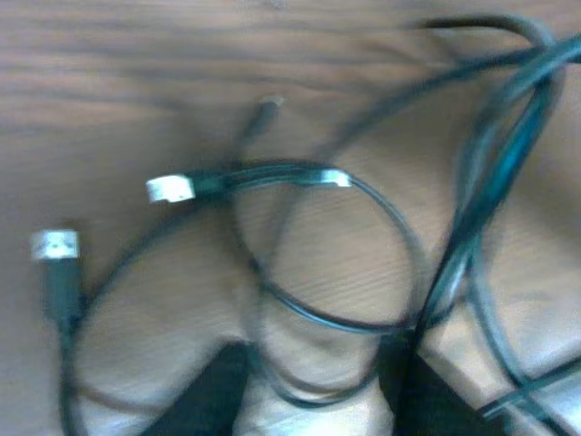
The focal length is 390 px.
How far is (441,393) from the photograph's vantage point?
0.209 ft

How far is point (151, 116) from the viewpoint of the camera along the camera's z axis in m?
0.222

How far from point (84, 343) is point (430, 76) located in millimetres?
279

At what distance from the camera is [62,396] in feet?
0.595

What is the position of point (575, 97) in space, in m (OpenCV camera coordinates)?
(0.256, -0.108, 0.335)

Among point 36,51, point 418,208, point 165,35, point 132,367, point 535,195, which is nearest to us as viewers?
point 132,367

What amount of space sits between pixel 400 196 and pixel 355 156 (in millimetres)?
40

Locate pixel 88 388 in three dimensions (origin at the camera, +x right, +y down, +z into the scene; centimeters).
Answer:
(-9.3, 7.8, 18.5)

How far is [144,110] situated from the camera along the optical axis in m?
0.222

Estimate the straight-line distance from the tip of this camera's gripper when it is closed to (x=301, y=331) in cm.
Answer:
12.7

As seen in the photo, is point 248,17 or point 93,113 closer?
point 93,113

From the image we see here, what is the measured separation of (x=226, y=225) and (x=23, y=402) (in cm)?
12.0

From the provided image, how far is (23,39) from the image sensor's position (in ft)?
0.697

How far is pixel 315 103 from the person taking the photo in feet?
0.836

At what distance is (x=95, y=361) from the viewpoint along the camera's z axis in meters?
0.188

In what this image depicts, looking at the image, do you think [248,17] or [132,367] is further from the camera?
[248,17]

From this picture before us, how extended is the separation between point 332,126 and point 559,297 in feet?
0.693

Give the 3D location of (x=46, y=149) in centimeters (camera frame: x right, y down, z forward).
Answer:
(-12.2, -3.4, 20.3)

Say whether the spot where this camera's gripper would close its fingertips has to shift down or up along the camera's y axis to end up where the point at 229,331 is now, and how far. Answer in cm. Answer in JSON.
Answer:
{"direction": "down", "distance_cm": 2.5}

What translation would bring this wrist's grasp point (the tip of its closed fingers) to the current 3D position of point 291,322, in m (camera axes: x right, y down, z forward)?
(-0.004, 0.024, 0.124)

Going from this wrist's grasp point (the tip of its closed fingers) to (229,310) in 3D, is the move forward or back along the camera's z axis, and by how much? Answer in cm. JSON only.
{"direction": "forward", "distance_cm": 11.6}

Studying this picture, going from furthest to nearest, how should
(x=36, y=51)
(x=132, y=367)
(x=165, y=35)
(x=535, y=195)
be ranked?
(x=535, y=195)
(x=165, y=35)
(x=36, y=51)
(x=132, y=367)

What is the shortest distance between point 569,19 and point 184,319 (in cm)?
43.0

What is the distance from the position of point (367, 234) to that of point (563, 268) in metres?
0.168

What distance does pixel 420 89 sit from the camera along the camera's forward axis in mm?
284

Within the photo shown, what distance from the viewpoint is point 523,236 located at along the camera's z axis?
0.922 feet

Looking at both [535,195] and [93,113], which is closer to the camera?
[93,113]
